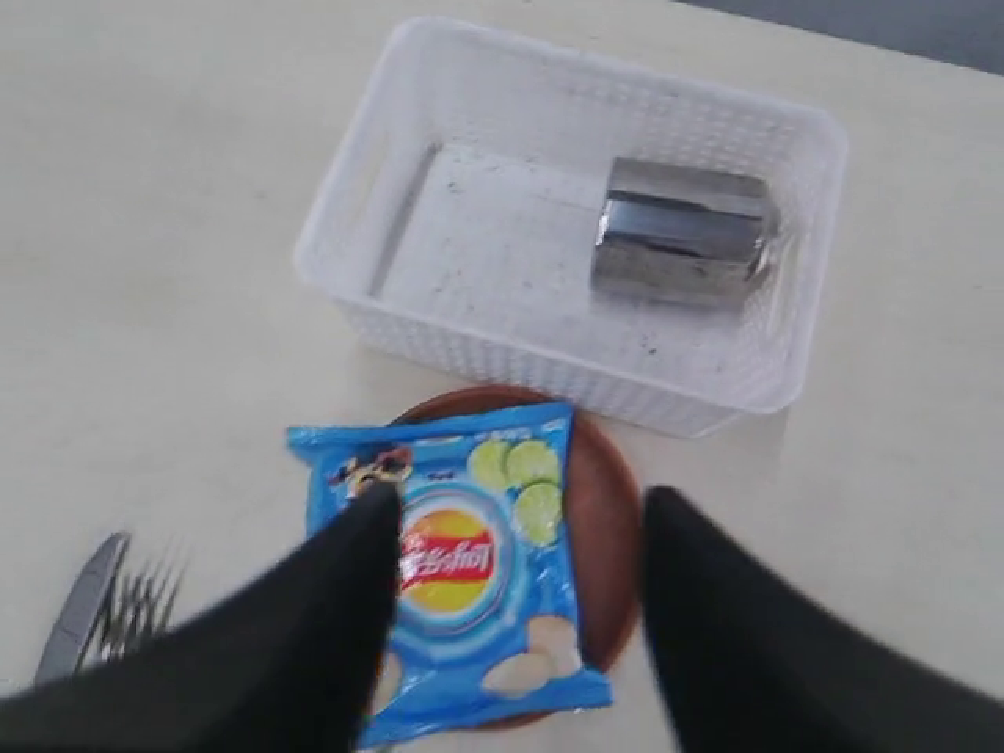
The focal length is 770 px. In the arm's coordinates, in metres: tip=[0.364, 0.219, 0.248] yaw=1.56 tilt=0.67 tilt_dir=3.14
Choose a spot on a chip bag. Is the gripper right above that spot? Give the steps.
Chip bag: at (482, 650)
Where the gripper would land: (495, 582)
Offset right in the picture ≈ -0.005 m
Offset up in the picture ≈ -0.026 m
Picture right, in the arm's axes = (cos(yaw), sin(yaw)) = (cos(1.56), sin(1.56)) = (0.011, 1.000)
Picture up, in the arm's axes = (-sin(yaw), cos(yaw)) = (-1.000, 0.011)
Move = offset right × picture right + offset up × picture up = -0.005 × (0.011, 1.000) + (-0.026) × (-1.000, 0.011) = (0.026, -0.005) m
Target = tip + move = (0.364, 0.219) + (0.026, -0.005) = (0.390, 0.214) m
Distance to move = √(0.026² + (-0.005)²) = 0.026 m
Lined up (within 0.02 m)? 0.026 ≥ 0.02, so no
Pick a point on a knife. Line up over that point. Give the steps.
Knife: at (71, 634)
Where the gripper would land: (495, 582)
Offset right in the picture ≈ -0.192 m
Offset up in the picture ≈ -0.024 m
Picture right, in the arm's axes = (cos(yaw), sin(yaw)) = (cos(1.56), sin(1.56)) = (0.011, 1.000)
Picture up, in the arm's axes = (-sin(yaw), cos(yaw)) = (-1.000, 0.011)
Move = offset right × picture right + offset up × picture up = -0.192 × (0.011, 1.000) + (-0.024) × (-1.000, 0.011) = (0.022, -0.192) m
Target = tip + move = (0.364, 0.219) + (0.022, -0.192) = (0.386, 0.027) m
Distance to move = √(0.022² + (-0.192)²) = 0.193 m
Already lined up (within 0.02 m)? 0.193 ≥ 0.02, so no
